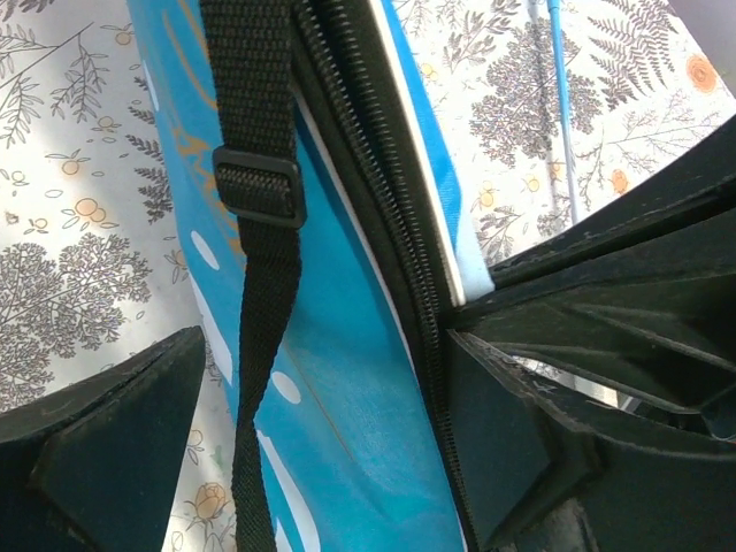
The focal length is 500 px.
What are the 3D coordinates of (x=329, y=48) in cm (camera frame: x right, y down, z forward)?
(-0.9, -5.0, 10.9)

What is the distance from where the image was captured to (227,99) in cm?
11.1

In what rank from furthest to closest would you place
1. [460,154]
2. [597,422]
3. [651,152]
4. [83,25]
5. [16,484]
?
[651,152]
[460,154]
[83,25]
[597,422]
[16,484]

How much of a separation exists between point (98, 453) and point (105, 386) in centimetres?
1.7

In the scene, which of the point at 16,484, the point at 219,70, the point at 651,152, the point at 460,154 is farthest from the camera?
the point at 651,152

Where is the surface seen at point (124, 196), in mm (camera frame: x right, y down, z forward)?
(-139, -46, 272)

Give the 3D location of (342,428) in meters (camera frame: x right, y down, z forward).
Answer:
(-0.009, 0.052, 0.167)

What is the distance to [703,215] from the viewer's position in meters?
0.13

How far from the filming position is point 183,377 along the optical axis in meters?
0.13

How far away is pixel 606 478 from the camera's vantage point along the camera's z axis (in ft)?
0.21

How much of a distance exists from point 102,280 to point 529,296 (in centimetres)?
22.5

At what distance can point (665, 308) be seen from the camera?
0.459ft

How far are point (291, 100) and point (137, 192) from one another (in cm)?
20.5

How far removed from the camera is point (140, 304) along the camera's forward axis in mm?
266

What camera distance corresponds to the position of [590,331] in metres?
0.15

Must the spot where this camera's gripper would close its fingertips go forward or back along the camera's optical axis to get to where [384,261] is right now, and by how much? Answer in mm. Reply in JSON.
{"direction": "back", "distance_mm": 20}

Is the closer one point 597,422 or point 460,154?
point 597,422

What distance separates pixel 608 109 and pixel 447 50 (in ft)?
0.53

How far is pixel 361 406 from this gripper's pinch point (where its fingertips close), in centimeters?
2.6

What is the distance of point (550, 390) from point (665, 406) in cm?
7.5

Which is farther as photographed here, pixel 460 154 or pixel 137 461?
pixel 460 154

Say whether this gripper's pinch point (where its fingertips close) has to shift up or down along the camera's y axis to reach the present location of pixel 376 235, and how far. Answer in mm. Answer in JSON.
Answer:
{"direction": "up", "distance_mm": 31}

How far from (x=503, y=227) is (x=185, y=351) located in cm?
29.4

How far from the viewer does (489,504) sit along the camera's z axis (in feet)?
0.35

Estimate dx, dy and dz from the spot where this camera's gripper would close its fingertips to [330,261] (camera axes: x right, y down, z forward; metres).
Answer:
(0.004, -0.024, -0.013)

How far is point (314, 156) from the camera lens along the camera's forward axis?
12.0cm

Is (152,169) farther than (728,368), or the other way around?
(152,169)
